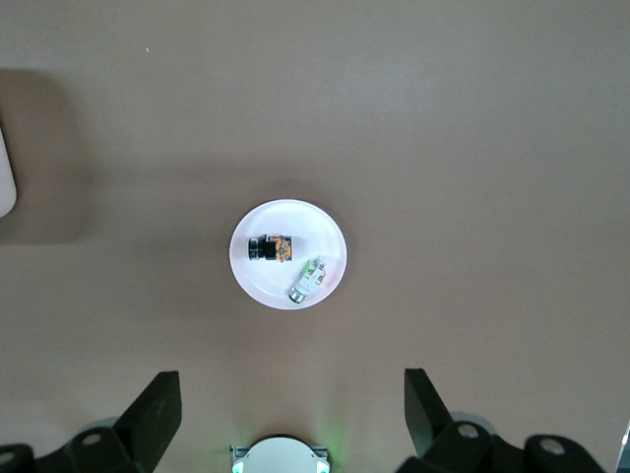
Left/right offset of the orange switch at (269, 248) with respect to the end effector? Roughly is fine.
6 cm to the left to line up with the orange switch at (269, 248).
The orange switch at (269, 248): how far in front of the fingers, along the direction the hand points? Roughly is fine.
The orange switch at (269, 248) is 43 cm ahead.
